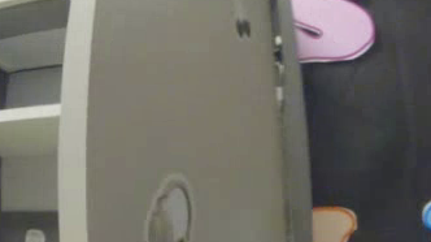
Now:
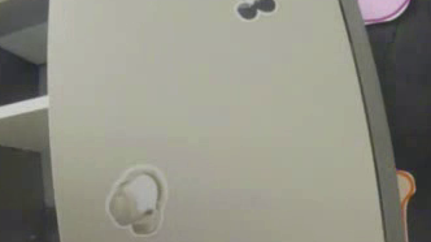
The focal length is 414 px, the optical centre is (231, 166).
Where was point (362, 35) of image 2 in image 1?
[297, 70]
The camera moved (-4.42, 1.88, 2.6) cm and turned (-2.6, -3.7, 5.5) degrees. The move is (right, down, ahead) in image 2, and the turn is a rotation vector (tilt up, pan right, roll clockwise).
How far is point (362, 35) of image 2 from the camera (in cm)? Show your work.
Match in image 1: (297, 70)
Lens distortion: too large to triangulate
Estimated depth ≈ 35.4 cm
